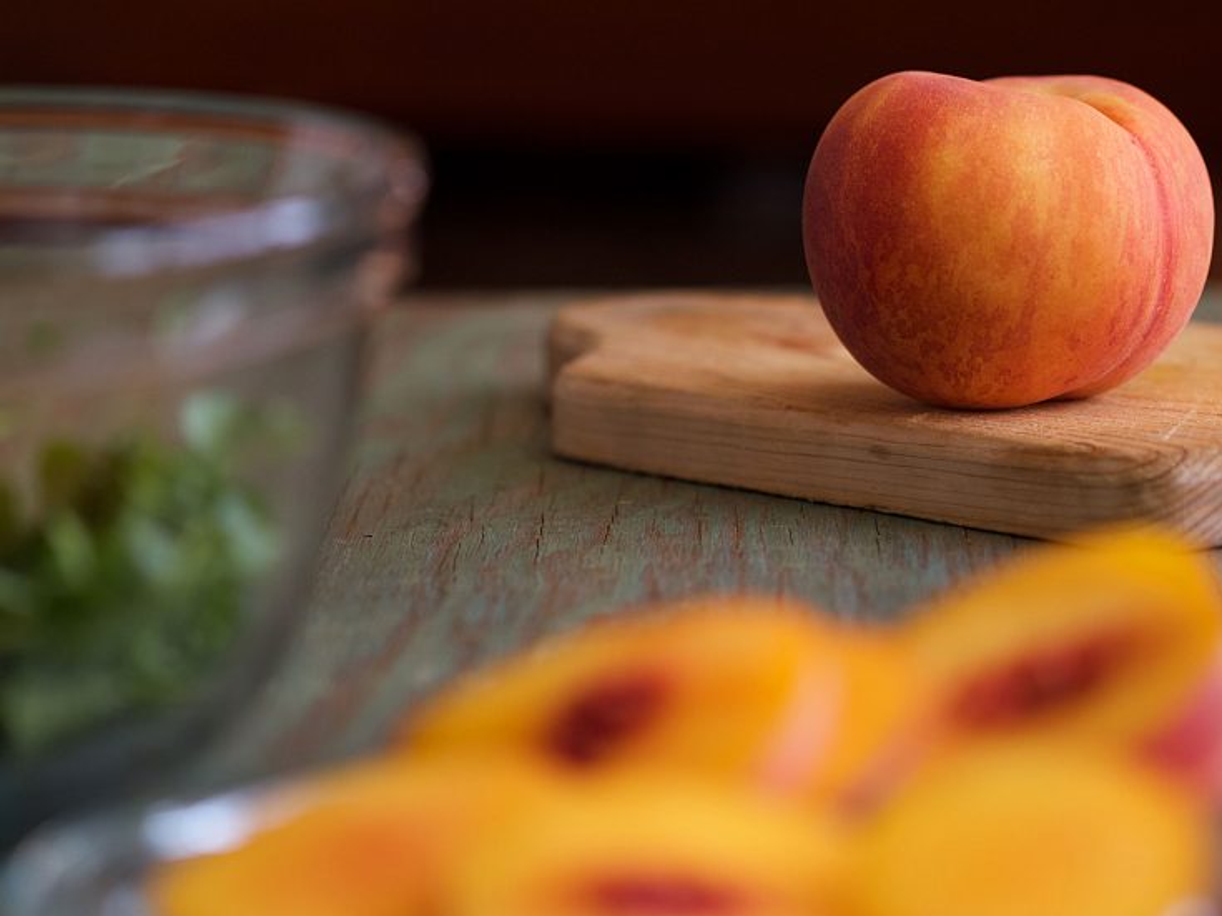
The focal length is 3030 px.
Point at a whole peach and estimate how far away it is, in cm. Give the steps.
Pixel: (1006, 235)
Endpoints: (803, 231), (1212, 235)
Span in the image = sqrt((1212 - 803)^2 + (235 - 231)^2) = 409 px
Real span: about 7.7 cm
Distance = focal length * real span / span in the image = 3030 * 7.7 / 409 = 57.0 cm
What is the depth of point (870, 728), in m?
0.38
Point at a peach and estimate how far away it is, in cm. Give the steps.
Pixel: (677, 699)
Endpoints: (413, 719), (896, 689)
Span in the image = sqrt((896 - 413)^2 + (719 - 689)^2) = 484 px
Real span: about 6.0 cm
Distance = focal length * real span / span in the image = 3030 * 6.0 / 484 = 37.6 cm
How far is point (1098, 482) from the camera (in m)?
0.53
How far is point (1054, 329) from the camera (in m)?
0.57
